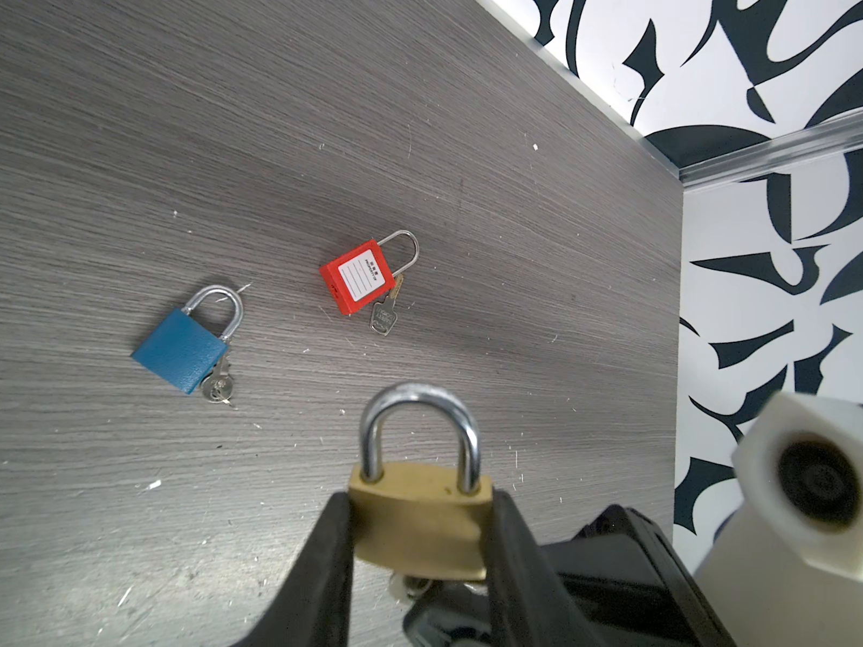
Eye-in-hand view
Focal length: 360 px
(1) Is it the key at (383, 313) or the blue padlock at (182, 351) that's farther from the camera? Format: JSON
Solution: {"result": "key"}
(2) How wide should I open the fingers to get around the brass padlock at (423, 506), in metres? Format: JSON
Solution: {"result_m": 0.035}
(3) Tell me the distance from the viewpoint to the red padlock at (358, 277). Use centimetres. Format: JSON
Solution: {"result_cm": 27.4}
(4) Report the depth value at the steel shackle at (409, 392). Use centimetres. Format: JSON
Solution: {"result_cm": 8.6}
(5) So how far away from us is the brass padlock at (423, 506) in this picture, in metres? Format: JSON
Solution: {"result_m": 0.085}
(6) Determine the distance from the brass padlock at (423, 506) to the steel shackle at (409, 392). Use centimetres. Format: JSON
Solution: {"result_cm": 2.5}
